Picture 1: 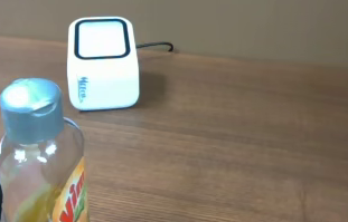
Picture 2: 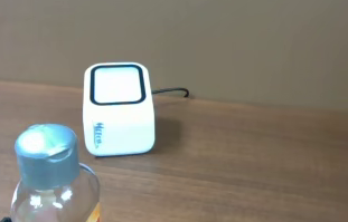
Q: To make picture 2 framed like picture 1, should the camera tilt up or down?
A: down
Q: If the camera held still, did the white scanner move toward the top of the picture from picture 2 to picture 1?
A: yes
